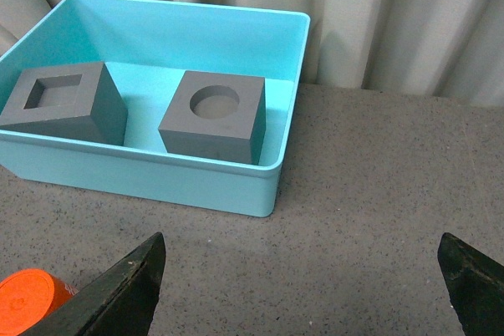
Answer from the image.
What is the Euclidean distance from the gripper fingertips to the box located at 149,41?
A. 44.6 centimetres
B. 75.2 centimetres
A. 44.6 centimetres
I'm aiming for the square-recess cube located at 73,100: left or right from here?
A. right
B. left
B. left
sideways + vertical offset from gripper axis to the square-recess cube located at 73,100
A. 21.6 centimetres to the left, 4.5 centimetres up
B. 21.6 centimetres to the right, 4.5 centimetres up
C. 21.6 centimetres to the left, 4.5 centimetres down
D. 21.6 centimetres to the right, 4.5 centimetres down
C. 21.6 centimetres to the left, 4.5 centimetres down
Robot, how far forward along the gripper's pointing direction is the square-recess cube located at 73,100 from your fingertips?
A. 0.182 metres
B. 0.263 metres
B. 0.263 metres
